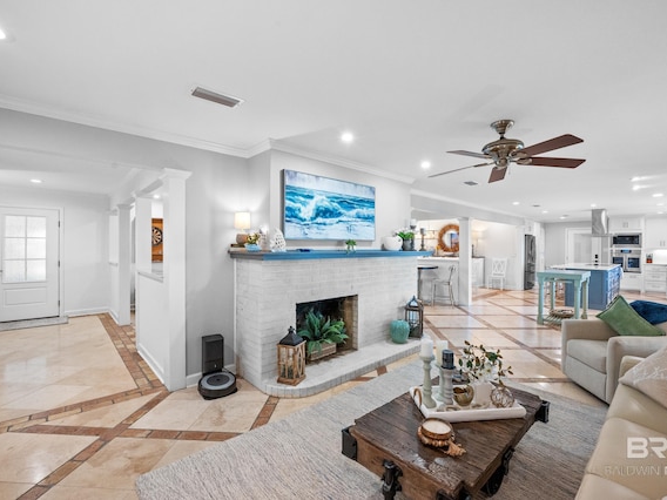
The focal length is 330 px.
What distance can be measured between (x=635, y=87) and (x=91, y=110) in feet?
13.1

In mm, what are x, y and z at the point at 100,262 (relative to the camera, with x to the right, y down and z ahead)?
(-4636, 248, 6734)

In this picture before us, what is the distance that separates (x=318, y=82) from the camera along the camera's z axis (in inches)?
86.6

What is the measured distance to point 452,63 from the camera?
1.93 metres

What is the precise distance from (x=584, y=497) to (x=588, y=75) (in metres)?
2.28

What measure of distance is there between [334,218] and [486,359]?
2.44 m

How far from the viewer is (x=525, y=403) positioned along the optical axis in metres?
1.95

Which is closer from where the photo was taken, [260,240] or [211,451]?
[211,451]

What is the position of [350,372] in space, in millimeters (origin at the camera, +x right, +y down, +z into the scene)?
(185, 1284, 3417)

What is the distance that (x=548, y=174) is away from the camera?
4.64 m

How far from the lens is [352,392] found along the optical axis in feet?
10.1

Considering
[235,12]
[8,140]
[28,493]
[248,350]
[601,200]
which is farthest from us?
[601,200]

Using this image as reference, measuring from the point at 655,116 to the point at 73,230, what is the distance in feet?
28.0

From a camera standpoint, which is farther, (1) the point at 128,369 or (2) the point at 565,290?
(2) the point at 565,290

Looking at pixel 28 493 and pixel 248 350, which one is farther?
pixel 248 350

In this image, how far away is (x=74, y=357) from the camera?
413 cm

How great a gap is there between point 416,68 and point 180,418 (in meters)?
3.13

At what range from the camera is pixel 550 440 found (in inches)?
88.3

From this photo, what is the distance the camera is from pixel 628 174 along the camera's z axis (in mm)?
4523

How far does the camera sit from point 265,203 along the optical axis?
3490mm

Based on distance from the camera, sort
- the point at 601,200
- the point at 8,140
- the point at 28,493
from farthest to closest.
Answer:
1. the point at 601,200
2. the point at 8,140
3. the point at 28,493

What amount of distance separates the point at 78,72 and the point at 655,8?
314 centimetres

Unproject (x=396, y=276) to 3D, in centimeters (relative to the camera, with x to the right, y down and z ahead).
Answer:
(90, 38, 461)
